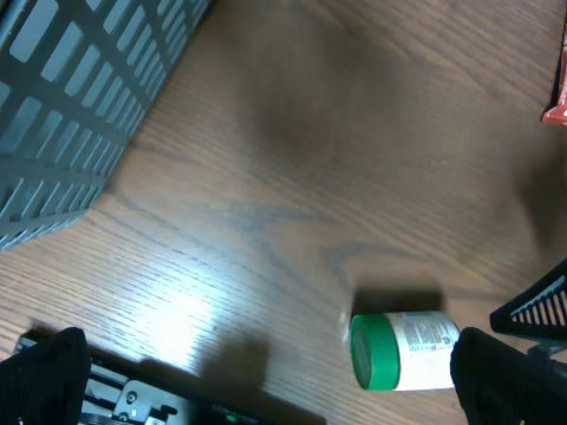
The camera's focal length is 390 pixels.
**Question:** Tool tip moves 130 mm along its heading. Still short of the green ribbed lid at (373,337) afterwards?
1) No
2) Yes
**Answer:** 2) Yes

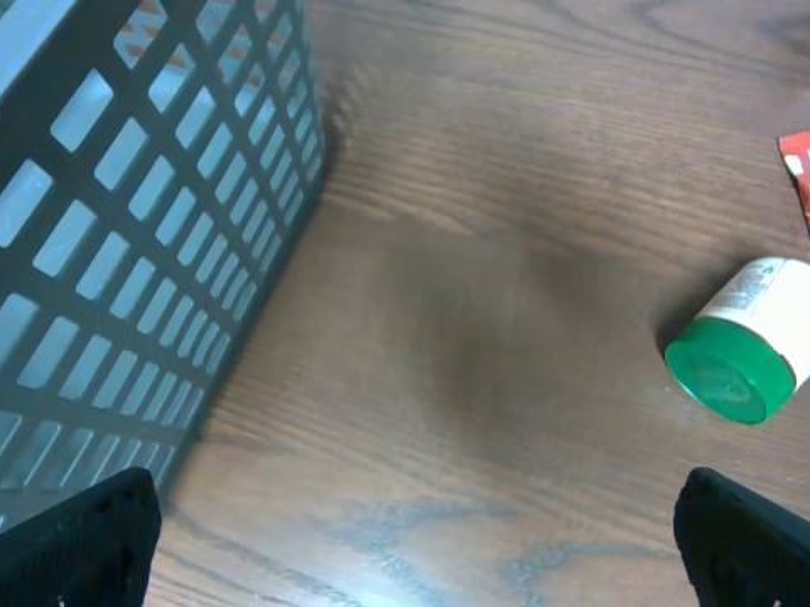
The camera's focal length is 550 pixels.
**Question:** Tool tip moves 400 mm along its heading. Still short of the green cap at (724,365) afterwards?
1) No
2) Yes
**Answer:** 1) No

